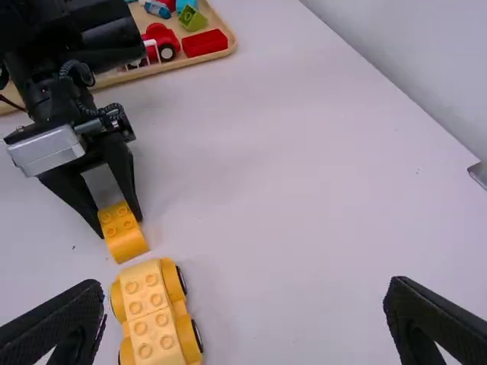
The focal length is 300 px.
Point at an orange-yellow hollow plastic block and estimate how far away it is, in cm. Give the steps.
Pixel: (124, 237)
Opposite edges: (110, 206), (132, 257)
Span in pixels = √((132 − 110)² + (257 − 206)²) = 56 px
Physical span ≈ 5.5 cm
Distance from the camera = focal length × physical span / span in pixels = 300 × 5.5 / 56 = 29.5 cm
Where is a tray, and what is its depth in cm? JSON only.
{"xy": [112, 77], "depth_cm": 41.7}
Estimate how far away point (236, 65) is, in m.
0.459
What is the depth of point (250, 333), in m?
0.255
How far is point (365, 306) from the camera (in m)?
0.269
